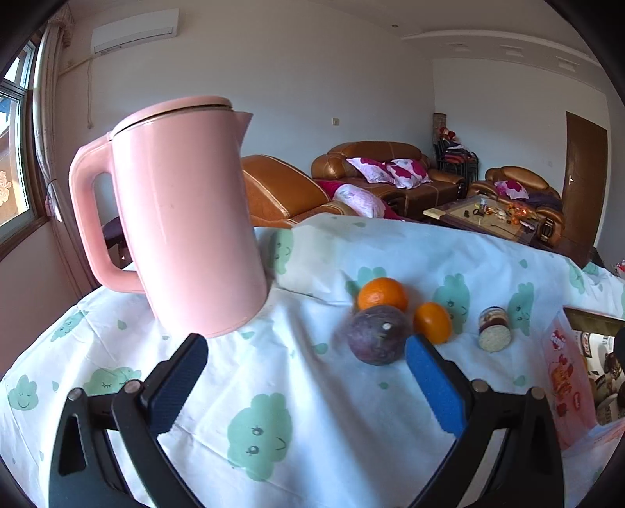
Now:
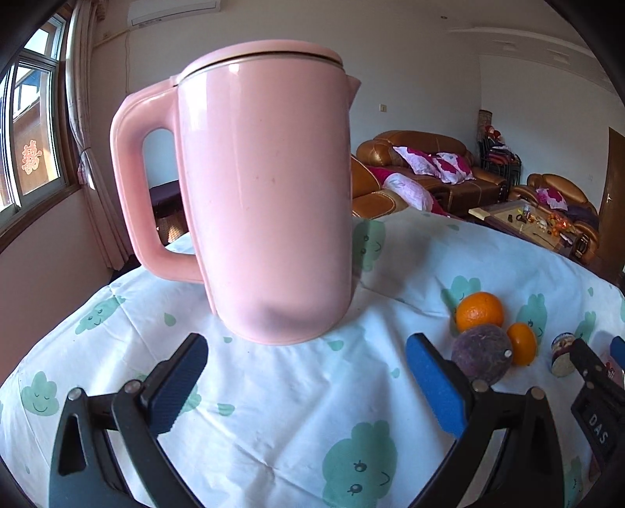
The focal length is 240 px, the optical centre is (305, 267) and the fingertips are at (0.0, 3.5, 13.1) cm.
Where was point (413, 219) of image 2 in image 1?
[319, 223]
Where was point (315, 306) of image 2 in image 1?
[227, 304]
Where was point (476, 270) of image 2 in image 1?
[380, 260]
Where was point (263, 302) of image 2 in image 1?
[187, 305]
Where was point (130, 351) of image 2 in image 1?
[92, 349]
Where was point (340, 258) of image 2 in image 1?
[246, 264]
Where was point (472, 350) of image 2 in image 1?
[359, 328]
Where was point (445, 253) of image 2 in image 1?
[348, 248]
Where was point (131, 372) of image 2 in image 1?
[92, 366]
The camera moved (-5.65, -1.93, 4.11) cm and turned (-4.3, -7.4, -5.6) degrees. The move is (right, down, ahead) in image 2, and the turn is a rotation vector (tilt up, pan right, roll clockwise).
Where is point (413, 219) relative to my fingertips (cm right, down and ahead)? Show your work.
Match in image 1: (319, 223)
Lens distortion: too large to triangulate
Depth by eye ≈ 23.4 cm
Right of the camera ≈ 11.5 cm
Down from the camera ≈ -5.1 cm
Offset = (right, down, depth) - fingertips = (11.5, -5.1, 23.4) - (0.0, 3.5, 13.1) = (11.5, -8.6, 10.3) cm
Is that point where the fingertips would close? no
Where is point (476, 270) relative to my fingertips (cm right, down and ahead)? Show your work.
Match in image 1: (380, 260)
Lens distortion: too large to triangulate
Depth by eye ≈ 19.2 cm
Right of the camera ≈ 16.9 cm
Down from the camera ≈ 0.4 cm
Offset = (right, down, depth) - fingertips = (16.9, 0.4, 19.2) - (0.0, 3.5, 13.1) = (16.9, -3.1, 6.1) cm
Is that point where the fingertips would close? no
